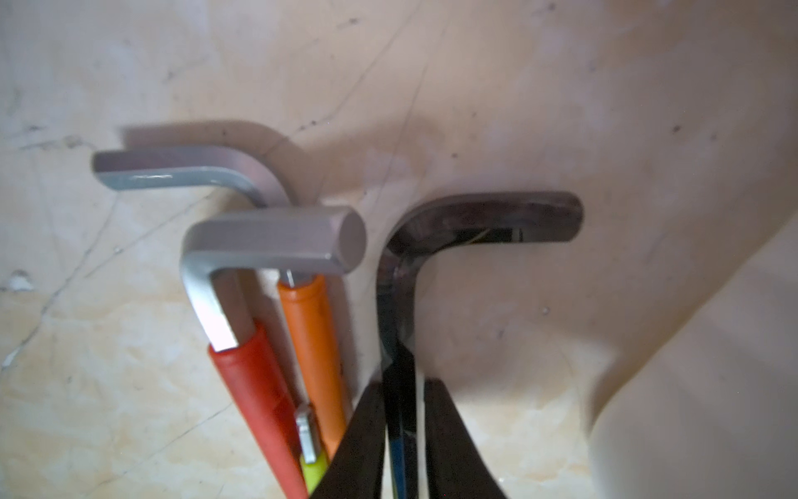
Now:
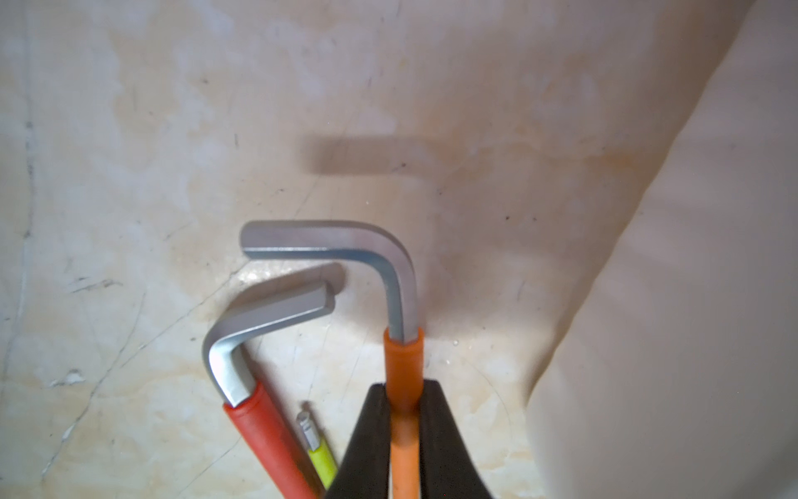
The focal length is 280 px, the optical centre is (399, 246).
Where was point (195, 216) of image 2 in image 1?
[216, 48]
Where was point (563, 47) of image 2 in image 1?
out of view
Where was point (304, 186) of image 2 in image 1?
[390, 22]
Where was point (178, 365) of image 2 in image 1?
[165, 286]
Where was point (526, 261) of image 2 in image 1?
[677, 204]
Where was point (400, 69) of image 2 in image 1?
out of view
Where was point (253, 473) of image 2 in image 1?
[246, 445]
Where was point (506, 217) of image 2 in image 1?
[673, 128]
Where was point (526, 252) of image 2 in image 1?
[682, 190]
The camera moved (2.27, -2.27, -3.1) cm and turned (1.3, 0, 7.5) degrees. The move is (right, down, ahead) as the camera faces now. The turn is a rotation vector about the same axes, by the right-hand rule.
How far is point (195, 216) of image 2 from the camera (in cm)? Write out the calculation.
Same point in image 1: (216, 48)
Lens distortion: small, but non-square pixels can throw off triangulation
Depth by eye ≈ 8.9 cm
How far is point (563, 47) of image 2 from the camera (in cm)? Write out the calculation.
Same point in image 1: out of view, so can't triangulate
Depth by eye ≈ 7.8 cm
